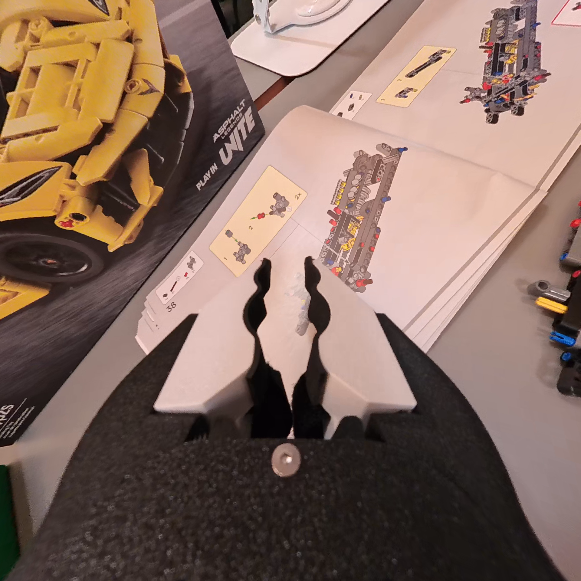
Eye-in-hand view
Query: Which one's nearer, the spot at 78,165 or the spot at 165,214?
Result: spot at 78,165
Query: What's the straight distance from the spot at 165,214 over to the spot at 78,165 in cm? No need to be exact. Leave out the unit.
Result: 7
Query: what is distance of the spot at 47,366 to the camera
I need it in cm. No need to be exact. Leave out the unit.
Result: 21
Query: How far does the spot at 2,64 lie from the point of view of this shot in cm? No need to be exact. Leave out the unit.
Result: 12
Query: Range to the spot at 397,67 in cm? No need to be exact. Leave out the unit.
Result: 24
